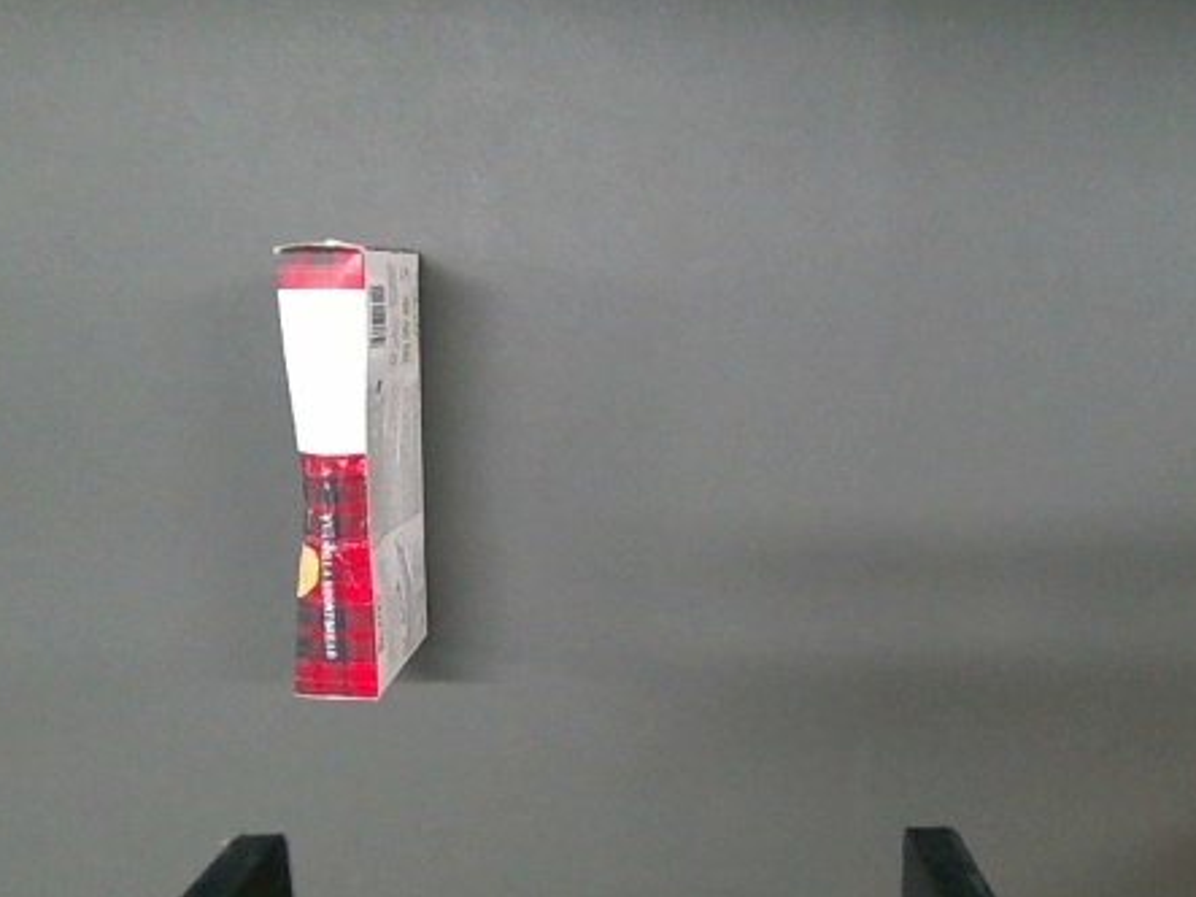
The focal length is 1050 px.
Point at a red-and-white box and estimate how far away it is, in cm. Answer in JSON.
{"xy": [349, 295], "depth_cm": 43.5}
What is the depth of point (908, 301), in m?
0.533
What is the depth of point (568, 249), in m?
0.525
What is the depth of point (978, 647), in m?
0.573
